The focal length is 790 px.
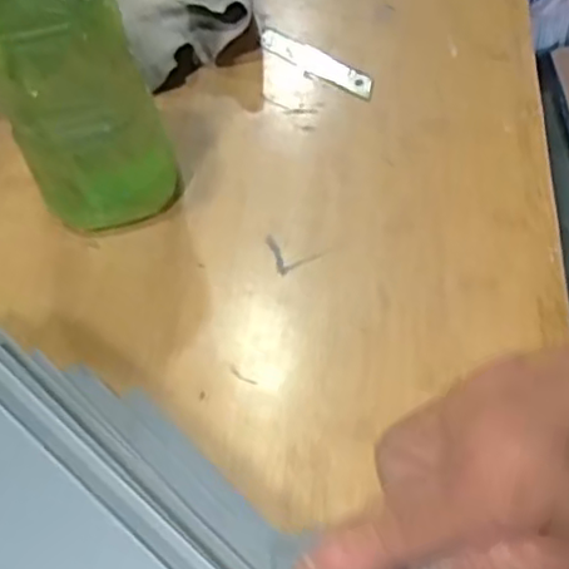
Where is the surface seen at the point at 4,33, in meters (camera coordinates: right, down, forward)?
(-0.119, -0.108, 0.351)

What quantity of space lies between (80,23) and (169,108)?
166 mm

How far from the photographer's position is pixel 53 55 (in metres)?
0.36

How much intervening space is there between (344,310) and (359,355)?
2.8 cm

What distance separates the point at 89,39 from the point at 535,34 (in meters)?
1.24

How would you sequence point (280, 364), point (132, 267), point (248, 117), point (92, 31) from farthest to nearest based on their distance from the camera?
point (248, 117) > point (132, 267) > point (280, 364) > point (92, 31)

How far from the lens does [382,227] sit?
1.447 ft

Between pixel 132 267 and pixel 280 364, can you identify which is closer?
pixel 280 364

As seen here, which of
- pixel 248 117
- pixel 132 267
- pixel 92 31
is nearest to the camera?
pixel 92 31

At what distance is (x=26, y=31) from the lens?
0.35 metres

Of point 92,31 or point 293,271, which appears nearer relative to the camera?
point 92,31

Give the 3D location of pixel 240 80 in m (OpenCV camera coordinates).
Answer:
(-0.029, -0.136, 0.527)

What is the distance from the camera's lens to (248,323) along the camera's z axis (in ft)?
1.37

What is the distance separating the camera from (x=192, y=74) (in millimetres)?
535

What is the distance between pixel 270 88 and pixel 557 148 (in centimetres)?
101.8

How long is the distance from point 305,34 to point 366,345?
25.1 cm

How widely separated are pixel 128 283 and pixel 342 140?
15.5cm

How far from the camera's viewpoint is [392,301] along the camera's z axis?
41.1 centimetres

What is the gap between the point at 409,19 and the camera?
1.774ft

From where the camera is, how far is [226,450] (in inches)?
15.09

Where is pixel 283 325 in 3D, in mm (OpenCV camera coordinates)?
(0, 21, 413)

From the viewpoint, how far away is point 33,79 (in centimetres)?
36.9

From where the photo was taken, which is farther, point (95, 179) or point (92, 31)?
point (95, 179)
